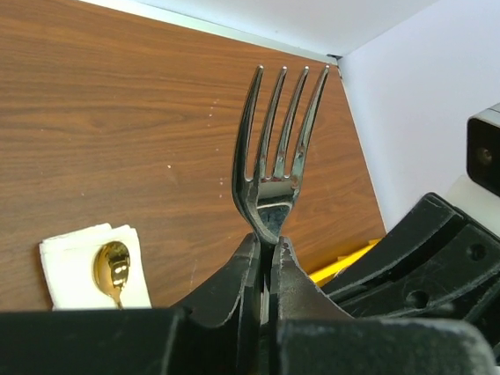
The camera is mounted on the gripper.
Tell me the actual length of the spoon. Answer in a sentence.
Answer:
Along its longest axis, the spoon measures 2.1 inches.
